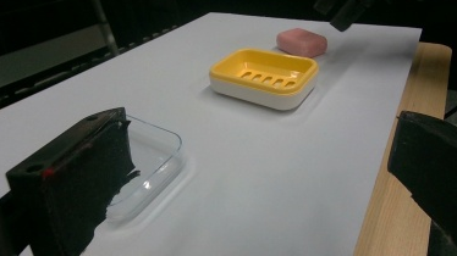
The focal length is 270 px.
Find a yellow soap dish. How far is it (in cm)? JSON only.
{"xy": [265, 88], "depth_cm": 31.5}
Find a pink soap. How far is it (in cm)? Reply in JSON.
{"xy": [299, 43], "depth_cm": 43.2}
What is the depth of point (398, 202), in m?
0.212
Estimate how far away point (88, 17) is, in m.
2.011
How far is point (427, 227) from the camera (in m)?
0.194
